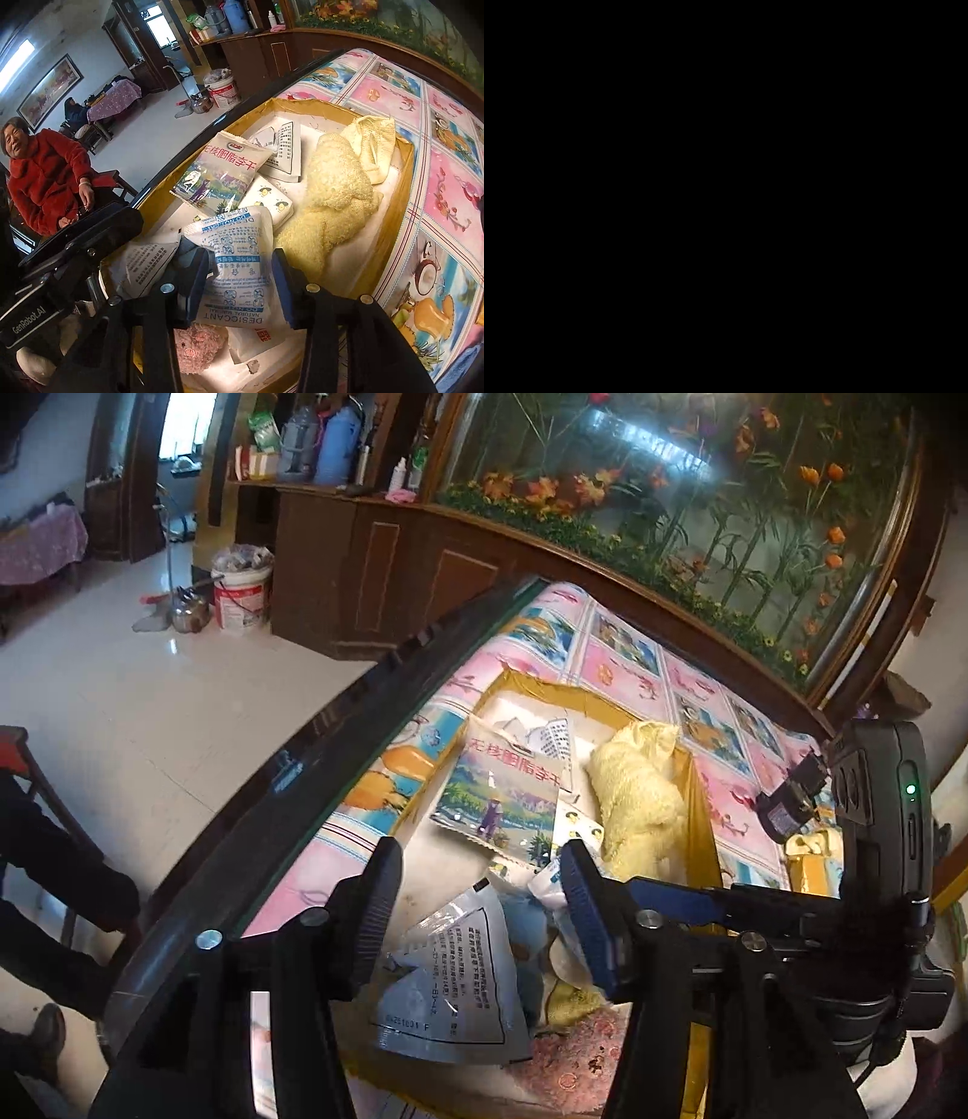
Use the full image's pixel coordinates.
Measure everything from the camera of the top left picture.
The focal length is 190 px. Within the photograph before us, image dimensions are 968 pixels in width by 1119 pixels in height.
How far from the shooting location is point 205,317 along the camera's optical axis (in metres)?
0.095

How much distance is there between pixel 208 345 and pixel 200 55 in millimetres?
2182

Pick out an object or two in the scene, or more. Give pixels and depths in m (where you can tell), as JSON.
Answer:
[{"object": "box", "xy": [405, 182]}, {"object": "pink cartoon cloth", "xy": [439, 169]}, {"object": "snack pouch", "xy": [223, 172], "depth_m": 0.161}, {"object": "white packet", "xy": [285, 151], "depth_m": 0.167}, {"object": "white desiccant bag", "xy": [242, 251], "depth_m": 0.110}]

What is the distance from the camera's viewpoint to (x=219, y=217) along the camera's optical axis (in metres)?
0.124

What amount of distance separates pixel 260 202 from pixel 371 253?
0.103 m

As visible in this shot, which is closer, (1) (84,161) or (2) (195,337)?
(2) (195,337)

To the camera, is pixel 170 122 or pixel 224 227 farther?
pixel 170 122

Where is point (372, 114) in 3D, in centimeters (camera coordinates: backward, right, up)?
(-19.5, 19.2, 13.1)

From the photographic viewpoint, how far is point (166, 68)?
2.578 metres

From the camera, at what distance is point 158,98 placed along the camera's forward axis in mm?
2808

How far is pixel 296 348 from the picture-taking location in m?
0.102

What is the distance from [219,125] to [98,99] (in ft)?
11.628

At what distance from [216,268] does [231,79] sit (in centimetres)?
181.2

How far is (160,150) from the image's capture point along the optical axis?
1.744 meters

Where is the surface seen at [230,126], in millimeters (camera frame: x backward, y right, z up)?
(-198, -10, 89)

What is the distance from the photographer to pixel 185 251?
14.4 centimetres

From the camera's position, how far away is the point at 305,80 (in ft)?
0.869

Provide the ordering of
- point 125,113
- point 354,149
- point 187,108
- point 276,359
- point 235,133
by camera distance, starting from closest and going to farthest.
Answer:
point 276,359 → point 354,149 → point 235,133 → point 187,108 → point 125,113
